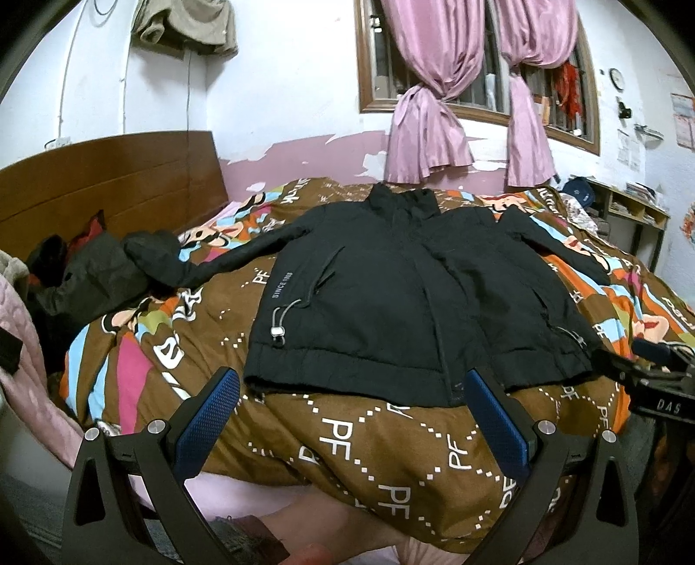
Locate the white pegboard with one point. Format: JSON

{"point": null}

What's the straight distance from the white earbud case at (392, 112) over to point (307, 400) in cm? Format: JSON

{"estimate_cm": null}

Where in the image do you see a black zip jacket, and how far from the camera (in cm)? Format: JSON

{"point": [391, 299], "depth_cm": 25.6}

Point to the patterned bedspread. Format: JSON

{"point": [356, 438]}

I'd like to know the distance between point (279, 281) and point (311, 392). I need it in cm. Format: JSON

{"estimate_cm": 14.5}

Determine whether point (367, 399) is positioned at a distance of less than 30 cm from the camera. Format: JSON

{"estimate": true}

